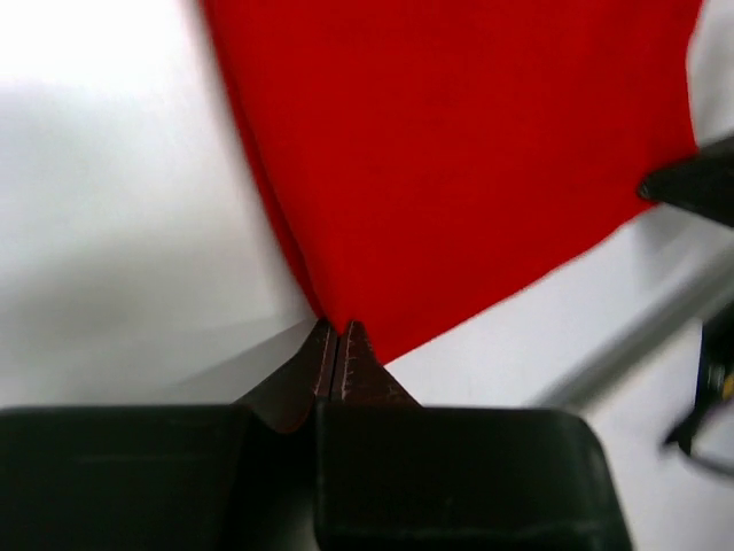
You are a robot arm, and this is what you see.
The image puts the point at (248, 127) at a depth of 12.6 centimeters.
The point at (515, 92) sits 17.4 centimeters from the camera.
The camera sees the red t-shirt at (459, 161) at a depth of 16.8 centimeters.
Behind the point at (257, 156), at a greater camera distance, sits the point at (623, 179), by 10.1 centimeters.
From where the picture was taken, the point at (389, 140) is about 14.9 centimeters away.
